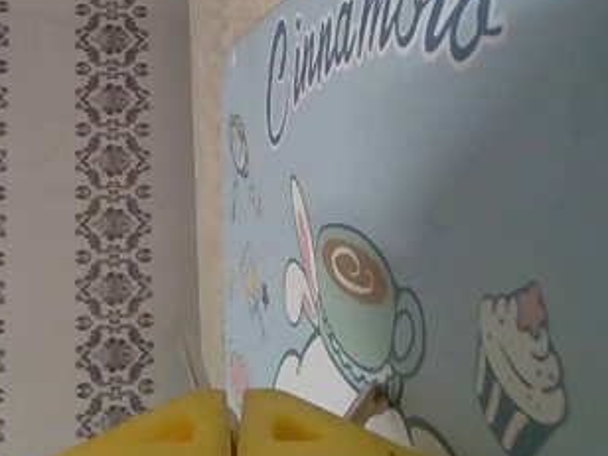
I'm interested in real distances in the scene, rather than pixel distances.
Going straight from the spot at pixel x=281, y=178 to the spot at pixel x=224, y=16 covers 43 cm.
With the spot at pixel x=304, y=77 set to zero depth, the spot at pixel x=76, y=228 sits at 58 cm.
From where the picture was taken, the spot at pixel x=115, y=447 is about 8 cm away.
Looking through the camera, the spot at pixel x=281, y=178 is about 15 cm away.
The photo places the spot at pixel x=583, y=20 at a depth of 7 cm.
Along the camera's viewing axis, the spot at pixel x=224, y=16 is 55 cm out.
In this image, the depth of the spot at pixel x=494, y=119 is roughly 8 cm.
